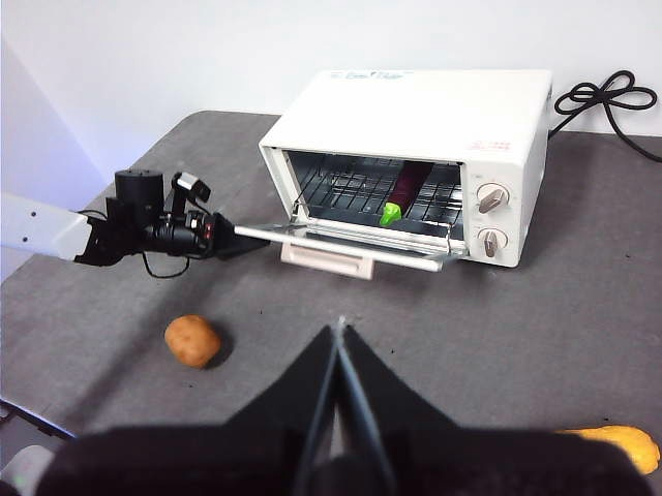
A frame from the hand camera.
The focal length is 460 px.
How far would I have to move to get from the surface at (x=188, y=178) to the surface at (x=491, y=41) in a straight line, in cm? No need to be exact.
55 centimetres

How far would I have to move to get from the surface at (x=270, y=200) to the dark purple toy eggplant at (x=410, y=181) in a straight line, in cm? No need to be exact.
33 centimetres

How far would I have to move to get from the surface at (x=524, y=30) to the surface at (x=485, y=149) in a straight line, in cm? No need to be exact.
35 centimetres

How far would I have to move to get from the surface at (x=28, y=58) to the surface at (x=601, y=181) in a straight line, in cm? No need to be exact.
153 centimetres

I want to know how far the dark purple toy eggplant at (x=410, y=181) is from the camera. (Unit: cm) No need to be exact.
66 centimetres

